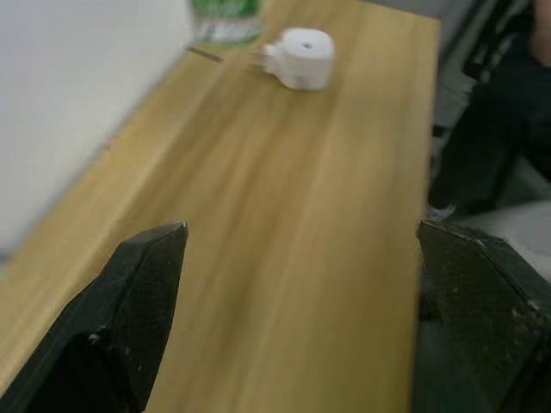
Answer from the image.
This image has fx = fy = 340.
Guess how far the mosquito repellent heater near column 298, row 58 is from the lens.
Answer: 35cm
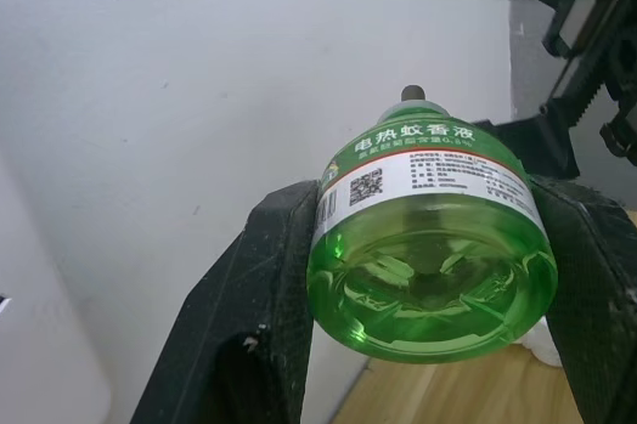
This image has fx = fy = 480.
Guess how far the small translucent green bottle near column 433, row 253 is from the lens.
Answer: 7cm
